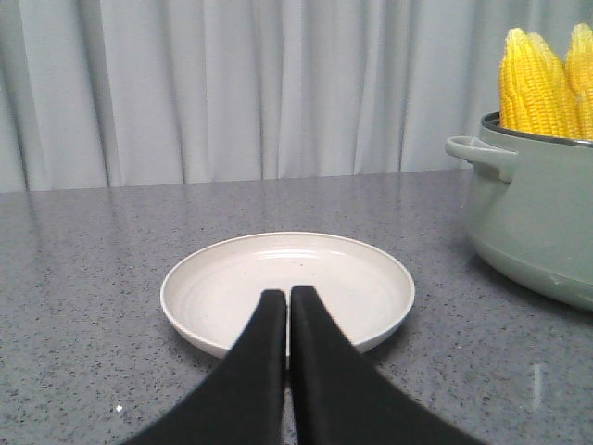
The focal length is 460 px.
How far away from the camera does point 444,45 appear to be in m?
0.742

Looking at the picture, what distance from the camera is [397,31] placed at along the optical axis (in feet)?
2.428

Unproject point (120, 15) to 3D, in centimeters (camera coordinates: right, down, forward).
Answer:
(-23.9, -27.5, 67.3)

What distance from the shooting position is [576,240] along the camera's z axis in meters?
0.328

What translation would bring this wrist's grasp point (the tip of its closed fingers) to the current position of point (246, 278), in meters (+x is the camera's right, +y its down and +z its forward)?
(-0.035, 0.037, 0.293)

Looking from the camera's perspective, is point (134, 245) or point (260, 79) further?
point (260, 79)

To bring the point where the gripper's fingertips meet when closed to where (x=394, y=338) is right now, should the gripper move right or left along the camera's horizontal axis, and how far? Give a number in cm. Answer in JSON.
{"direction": "right", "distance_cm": 7.9}

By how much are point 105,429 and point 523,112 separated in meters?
0.400

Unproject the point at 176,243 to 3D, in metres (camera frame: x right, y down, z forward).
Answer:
(-0.123, 0.045, 0.522)

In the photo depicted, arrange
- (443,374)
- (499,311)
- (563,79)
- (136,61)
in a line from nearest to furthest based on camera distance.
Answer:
(443,374) → (499,311) → (563,79) → (136,61)

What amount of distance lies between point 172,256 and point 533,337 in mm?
337

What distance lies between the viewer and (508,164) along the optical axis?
0.360 metres

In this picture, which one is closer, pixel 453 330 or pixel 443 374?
pixel 443 374

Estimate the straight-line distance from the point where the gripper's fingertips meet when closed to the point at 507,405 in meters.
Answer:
0.219

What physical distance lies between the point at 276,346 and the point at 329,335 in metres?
0.011

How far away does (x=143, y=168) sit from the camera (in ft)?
2.468

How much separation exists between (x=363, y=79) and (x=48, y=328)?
0.585 meters

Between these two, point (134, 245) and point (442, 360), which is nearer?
point (442, 360)

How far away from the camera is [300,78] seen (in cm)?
72.4

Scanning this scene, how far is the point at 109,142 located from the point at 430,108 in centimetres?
53.0

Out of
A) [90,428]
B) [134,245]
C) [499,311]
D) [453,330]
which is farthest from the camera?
[134,245]

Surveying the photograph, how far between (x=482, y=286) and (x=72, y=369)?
0.333 metres

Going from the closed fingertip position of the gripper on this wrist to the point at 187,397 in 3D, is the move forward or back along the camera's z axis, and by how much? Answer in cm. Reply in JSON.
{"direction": "back", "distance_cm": 5.0}

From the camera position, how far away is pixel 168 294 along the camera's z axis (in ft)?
1.184

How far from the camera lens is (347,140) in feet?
2.587

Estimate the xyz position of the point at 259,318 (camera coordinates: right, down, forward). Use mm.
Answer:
(-5, 24, 98)

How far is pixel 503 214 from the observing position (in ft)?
1.238
